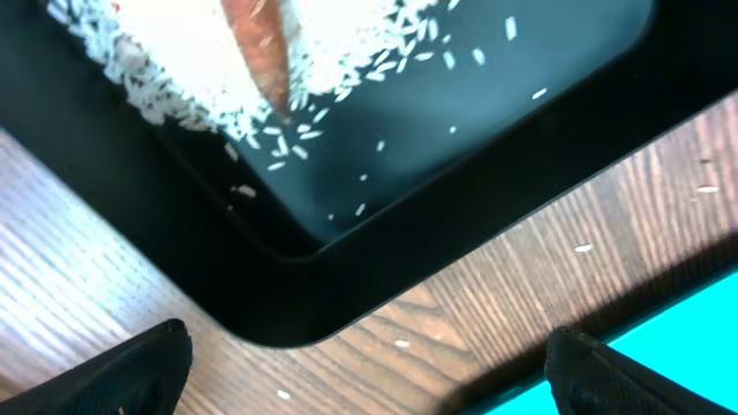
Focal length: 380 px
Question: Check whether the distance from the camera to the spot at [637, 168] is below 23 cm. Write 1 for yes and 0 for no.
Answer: 1

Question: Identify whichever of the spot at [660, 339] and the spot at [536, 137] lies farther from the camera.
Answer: the spot at [660, 339]

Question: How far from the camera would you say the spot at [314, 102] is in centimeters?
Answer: approx. 13.0 cm

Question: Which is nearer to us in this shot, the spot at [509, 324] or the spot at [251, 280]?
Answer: the spot at [251, 280]

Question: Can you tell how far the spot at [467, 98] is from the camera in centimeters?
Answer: approx. 13.4 cm

